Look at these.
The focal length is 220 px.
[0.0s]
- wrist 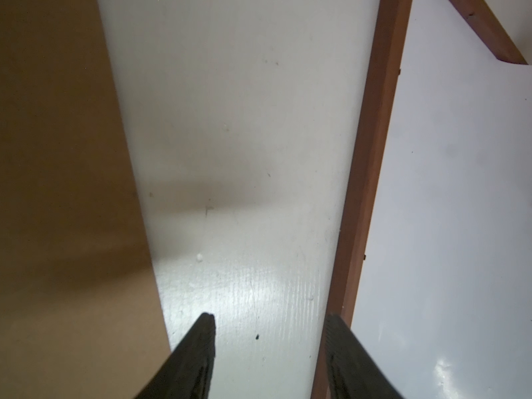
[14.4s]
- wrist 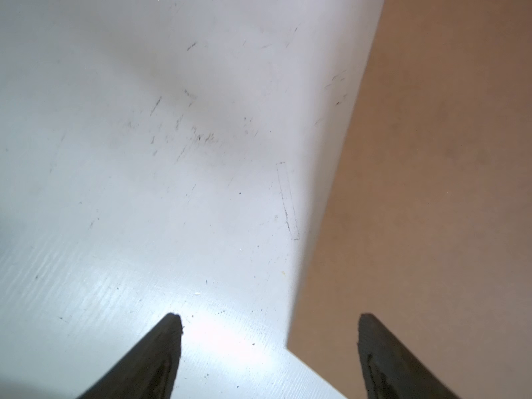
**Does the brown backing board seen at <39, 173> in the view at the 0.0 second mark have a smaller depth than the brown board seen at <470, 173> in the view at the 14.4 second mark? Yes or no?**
yes

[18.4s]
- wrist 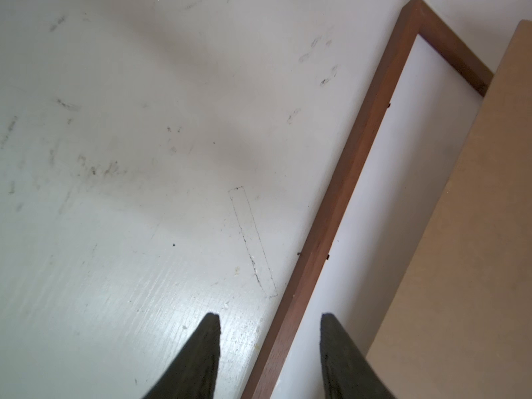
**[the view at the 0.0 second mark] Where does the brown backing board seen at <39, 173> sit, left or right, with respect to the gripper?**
left

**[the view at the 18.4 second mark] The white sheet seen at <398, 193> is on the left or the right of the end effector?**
right

